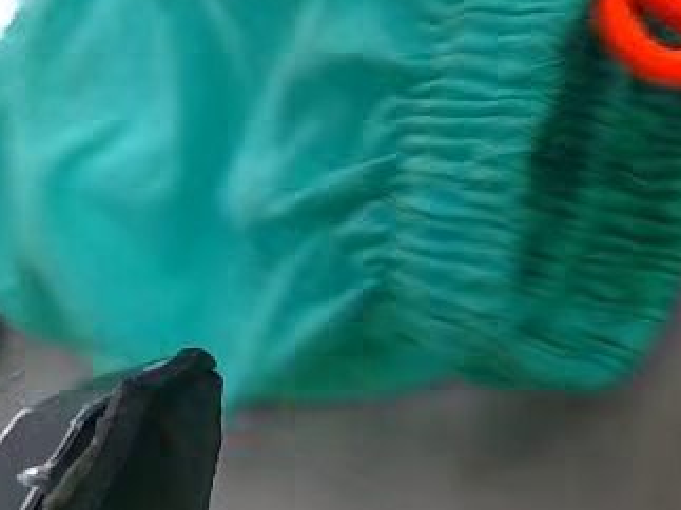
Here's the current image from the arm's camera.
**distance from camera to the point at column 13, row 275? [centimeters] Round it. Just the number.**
23

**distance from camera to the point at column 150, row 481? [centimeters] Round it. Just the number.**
7

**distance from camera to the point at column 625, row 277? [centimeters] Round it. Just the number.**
11

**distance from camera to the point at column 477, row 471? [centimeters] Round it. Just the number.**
13

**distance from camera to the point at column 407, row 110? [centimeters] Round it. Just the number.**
10

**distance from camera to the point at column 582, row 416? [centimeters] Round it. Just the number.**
12

